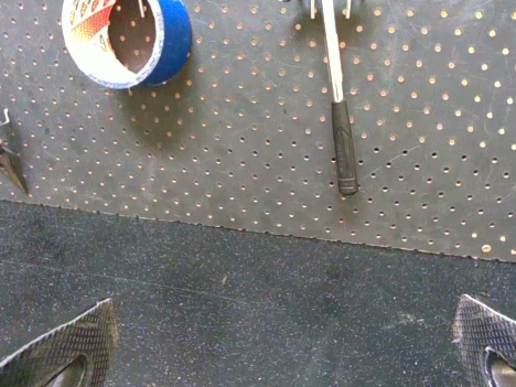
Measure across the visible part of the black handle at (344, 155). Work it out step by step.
Real size ≈ 8.6 cm
Opposite edges: (339, 103), (348, 194)
Size in pixels = √((348 − 339)² + (194 − 103)²) = 91 px
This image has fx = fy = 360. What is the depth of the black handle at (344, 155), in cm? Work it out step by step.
Distance = focal length × real size ÷ size in pixels = 360 × 8.6 ÷ 91 = 34.0 cm
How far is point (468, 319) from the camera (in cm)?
9.2
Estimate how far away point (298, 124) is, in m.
0.334
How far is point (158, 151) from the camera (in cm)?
37.6
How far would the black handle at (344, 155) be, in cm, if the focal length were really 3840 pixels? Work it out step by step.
Distance = focal length × real size ÷ size in pixels = 3840 × 8.6 ÷ 91 = 362.9 cm
